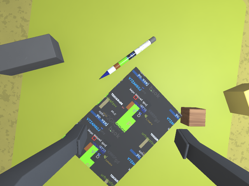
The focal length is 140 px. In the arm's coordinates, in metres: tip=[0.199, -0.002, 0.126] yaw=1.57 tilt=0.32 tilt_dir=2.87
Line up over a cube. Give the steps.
Cube: at (238, 99)
Where the gripper would land: (119, 111)
Offset right in the image ≈ 0.210 m
Offset up in the image ≈ 0.030 m
Image right, in the arm's axes = (cos(yaw), sin(yaw)) = (cos(1.57), sin(1.57)) = (0.001, 1.000)
Image up, in the arm's axes = (-sin(yaw), cos(yaw)) = (-1.000, 0.001)
Move = offset right × image right + offset up × image up = 0.210 × (0.001, 1.000) + 0.030 × (-1.000, 0.001) = (-0.030, 0.210) m
Target = tip + move = (0.199, -0.002) + (-0.030, 0.210) = (0.169, 0.208) m
Length of the move = √((-0.030)² + 0.210²) = 0.212 m
Already lined up (within 0.02 m)? 0.212 ≥ 0.02, so no
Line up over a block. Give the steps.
Block: at (193, 116)
Where the gripper would land: (119, 111)
Offset right in the image ≈ 0.125 m
Offset up in the image ≈ -0.003 m
Image right, in the arm's axes = (cos(yaw), sin(yaw)) = (cos(1.57), sin(1.57)) = (0.001, 1.000)
Image up, in the arm's axes = (-sin(yaw), cos(yaw)) = (-1.000, 0.001)
Move = offset right × image right + offset up × image up = 0.125 × (0.001, 1.000) + (-0.003) × (-1.000, 0.001) = (0.003, 0.125) m
Target = tip + move = (0.199, -0.002) + (0.003, 0.125) = (0.202, 0.123) m
Length of the move = √(0.003² + 0.125²) = 0.125 m
Already lined up (within 0.02 m)? 0.125 ≥ 0.02, so no
